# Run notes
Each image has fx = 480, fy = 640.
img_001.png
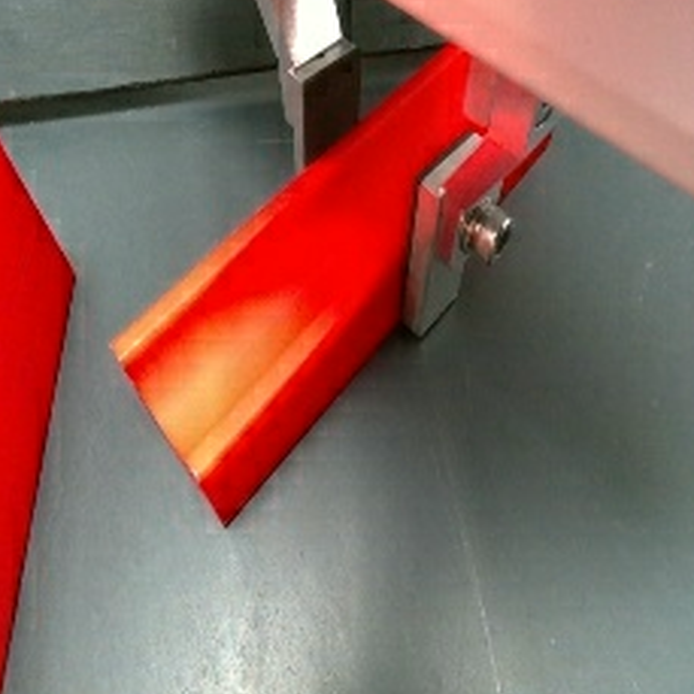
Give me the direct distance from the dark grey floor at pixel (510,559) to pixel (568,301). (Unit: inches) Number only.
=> 2.5
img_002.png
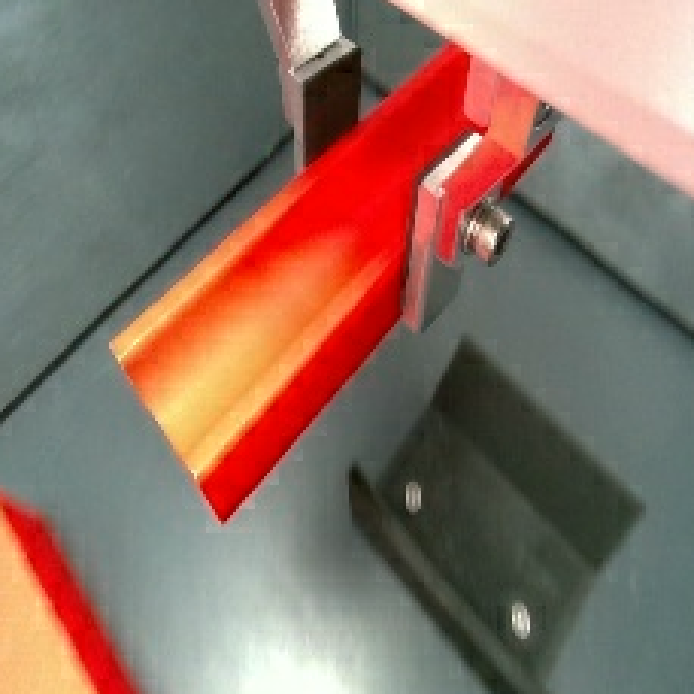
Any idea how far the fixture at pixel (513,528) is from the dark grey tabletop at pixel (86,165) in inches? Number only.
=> 13.1
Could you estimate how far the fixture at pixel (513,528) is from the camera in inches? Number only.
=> 10.9
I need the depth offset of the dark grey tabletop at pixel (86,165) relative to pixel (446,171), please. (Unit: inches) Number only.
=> 8.0
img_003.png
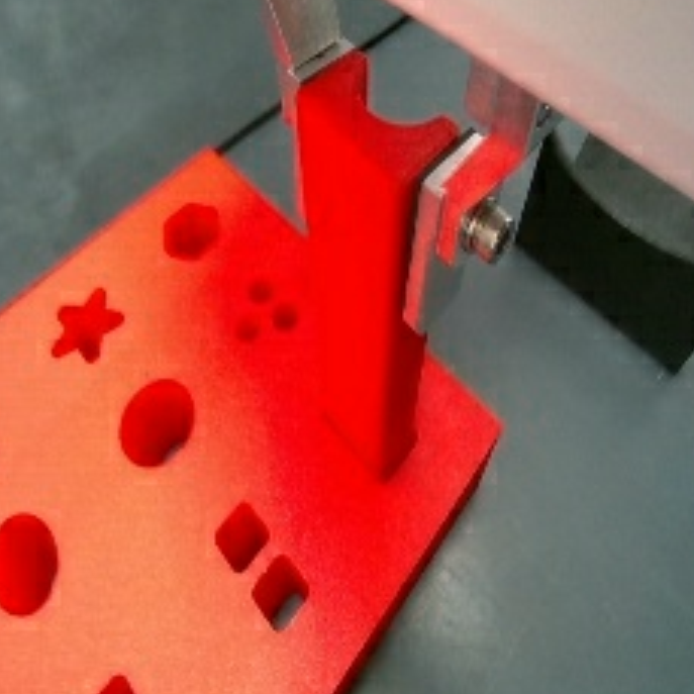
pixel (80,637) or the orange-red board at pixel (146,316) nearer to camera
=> pixel (80,637)
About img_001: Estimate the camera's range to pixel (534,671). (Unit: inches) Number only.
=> 4.0
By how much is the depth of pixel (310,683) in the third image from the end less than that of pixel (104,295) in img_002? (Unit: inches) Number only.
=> 9.3
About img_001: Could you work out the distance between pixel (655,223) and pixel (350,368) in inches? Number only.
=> 4.4
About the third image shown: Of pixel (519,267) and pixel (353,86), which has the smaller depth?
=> pixel (353,86)
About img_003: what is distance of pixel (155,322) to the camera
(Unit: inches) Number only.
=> 9.9
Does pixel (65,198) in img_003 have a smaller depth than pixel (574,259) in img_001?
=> No
